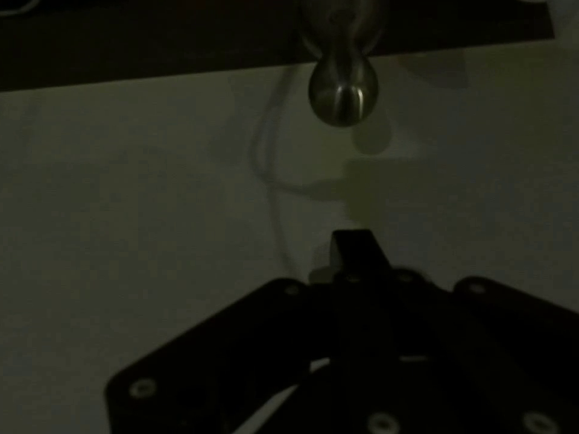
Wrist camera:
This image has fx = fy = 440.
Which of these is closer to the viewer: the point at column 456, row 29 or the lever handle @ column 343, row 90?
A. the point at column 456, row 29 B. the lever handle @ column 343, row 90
B. the lever handle @ column 343, row 90
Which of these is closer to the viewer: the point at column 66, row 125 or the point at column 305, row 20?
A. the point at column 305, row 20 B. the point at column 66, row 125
A. the point at column 305, row 20
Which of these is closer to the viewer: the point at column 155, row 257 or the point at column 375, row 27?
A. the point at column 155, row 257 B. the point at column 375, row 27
B. the point at column 375, row 27
